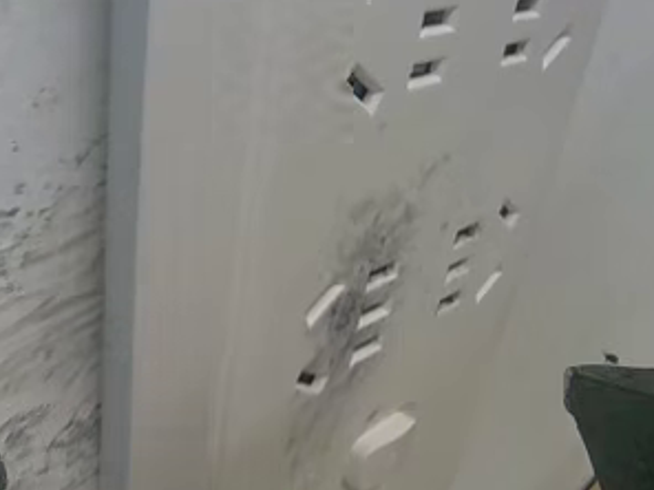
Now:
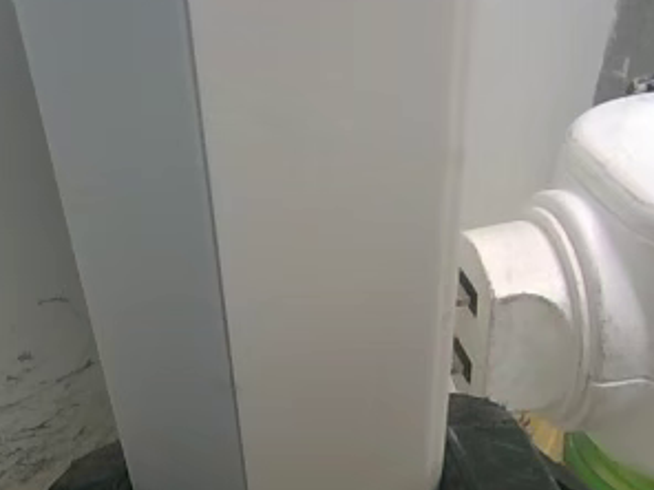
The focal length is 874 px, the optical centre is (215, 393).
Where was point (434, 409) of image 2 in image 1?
moved
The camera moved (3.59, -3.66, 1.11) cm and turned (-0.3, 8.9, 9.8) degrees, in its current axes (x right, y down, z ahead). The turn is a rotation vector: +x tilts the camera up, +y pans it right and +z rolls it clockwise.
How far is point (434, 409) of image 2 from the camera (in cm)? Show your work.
Match in image 1: it moved, so can't triangulate
Depth ~ 7.2 cm
